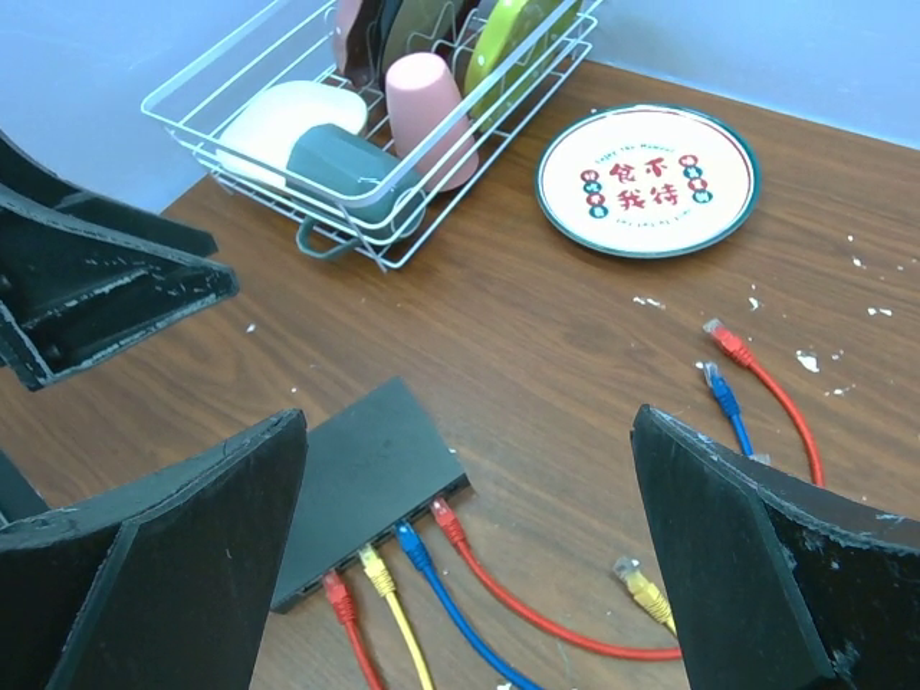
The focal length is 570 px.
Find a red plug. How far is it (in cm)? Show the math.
Pixel: (446, 518)
Endpoints: (434, 500), (462, 542)
Span in the image = sqrt((462 - 434)^2 + (542 - 500)^2) = 50 px
True span: about 3.4 cm
Depth = focal length * true span / span in the image = 570 * 3.4 / 50 = 38.8 cm
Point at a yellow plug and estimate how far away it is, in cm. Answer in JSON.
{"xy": [643, 590], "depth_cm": 35.2}
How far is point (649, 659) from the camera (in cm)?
33.7
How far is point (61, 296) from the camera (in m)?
0.216
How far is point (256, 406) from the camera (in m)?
0.479
